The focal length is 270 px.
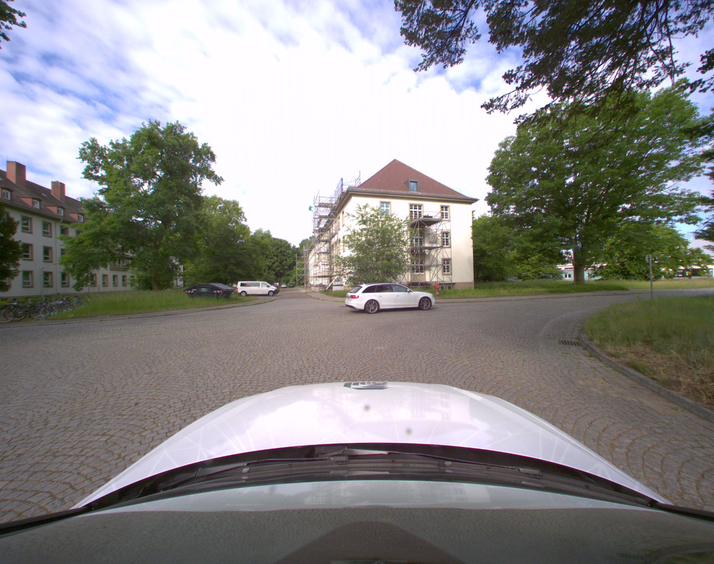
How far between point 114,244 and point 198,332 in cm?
3215

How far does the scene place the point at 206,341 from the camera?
6998 millimetres

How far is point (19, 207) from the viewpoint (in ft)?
108

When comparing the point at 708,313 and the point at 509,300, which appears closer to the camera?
the point at 708,313

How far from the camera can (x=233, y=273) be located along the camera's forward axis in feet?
169

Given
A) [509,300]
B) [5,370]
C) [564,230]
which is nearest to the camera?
[5,370]

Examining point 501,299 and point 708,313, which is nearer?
point 708,313

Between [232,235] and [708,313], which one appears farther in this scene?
[232,235]

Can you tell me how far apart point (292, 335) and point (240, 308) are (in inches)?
447

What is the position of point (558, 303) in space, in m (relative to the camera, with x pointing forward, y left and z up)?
(15.12, -11.11, -1.28)

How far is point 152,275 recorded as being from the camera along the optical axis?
34.1 m

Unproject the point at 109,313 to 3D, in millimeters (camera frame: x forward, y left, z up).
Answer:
(15299, 14479, -1889)

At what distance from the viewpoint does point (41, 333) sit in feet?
30.3

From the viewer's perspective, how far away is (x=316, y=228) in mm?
43730

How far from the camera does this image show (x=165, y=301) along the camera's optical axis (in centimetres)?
1887

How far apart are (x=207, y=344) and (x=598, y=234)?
1384 inches

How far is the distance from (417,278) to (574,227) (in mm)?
16422

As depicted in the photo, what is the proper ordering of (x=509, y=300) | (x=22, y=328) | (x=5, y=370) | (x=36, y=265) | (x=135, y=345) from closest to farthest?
(x=5, y=370) → (x=135, y=345) → (x=22, y=328) → (x=509, y=300) → (x=36, y=265)

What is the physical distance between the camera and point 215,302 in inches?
796

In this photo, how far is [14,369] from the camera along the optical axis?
16.8ft

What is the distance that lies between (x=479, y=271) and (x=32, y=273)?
65.5 meters

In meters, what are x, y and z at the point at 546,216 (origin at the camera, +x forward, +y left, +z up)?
(24.64, -17.01, 5.85)

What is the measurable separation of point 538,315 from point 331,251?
1541 inches
